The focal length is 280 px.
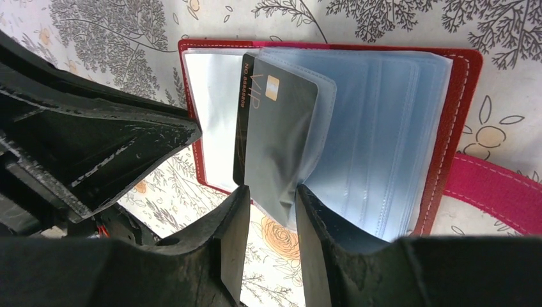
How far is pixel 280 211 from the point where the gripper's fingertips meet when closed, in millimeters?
18

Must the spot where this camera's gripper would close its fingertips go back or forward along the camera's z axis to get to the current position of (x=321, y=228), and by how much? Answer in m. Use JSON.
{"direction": "back", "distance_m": 0.064}

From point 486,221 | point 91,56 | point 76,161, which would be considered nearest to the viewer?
point 486,221

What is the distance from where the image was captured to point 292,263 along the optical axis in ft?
0.67

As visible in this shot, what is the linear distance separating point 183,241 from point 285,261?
14.9 cm

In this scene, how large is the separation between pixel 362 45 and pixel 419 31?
22 millimetres

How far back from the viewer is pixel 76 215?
0.487ft

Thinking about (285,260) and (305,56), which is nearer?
(305,56)

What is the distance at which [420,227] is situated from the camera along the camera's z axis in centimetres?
13.4

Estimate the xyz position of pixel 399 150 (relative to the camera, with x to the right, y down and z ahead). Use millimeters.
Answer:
(54, -3, 120)

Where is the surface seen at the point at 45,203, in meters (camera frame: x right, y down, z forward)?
(-0.115, 0.023, 0.138)

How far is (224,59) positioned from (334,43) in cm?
6.2

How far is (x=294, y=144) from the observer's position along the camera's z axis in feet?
0.45

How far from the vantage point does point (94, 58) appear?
237 millimetres

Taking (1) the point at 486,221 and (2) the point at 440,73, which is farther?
(1) the point at 486,221

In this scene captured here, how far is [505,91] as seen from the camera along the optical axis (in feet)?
0.33

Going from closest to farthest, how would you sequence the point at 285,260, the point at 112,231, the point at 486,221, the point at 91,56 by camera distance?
the point at 486,221, the point at 285,260, the point at 91,56, the point at 112,231

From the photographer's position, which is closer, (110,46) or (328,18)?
(328,18)

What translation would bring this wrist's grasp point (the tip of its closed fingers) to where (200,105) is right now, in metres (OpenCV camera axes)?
(-0.046, -0.051, 0.029)

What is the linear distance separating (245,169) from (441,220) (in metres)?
0.11

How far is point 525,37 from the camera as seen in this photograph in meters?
0.09

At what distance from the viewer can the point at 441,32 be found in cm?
10.4

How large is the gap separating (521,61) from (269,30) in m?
0.10

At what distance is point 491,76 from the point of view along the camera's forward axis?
10.2 centimetres

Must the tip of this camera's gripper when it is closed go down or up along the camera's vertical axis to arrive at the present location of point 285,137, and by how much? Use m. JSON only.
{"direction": "up", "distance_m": 0.028}

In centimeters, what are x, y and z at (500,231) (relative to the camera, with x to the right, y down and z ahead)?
(10.0, 3.3, 12.1)

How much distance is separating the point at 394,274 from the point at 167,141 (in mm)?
164
